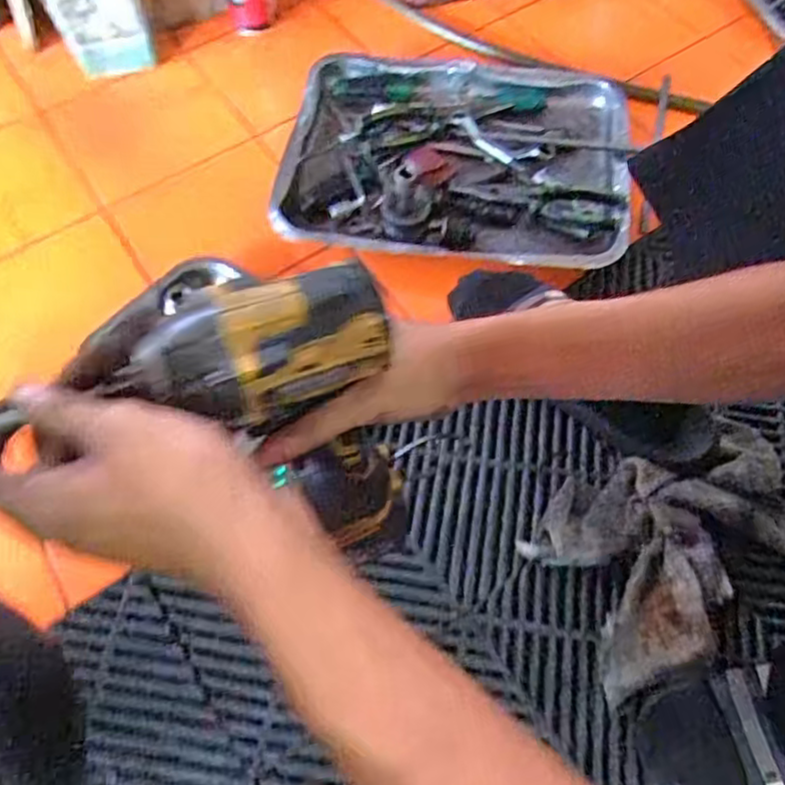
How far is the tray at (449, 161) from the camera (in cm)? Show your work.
Edge pixels: (286, 143), (630, 177)
Actual size: about 40.4 cm
Size in the image = sqrt((630 - 286)^2 + (177 - 143)^2) = 346 px
Focal length: about 670 px
Distance = focal length * actual size / size in the image = 670 * 40.4 / 346 = 78.2 cm
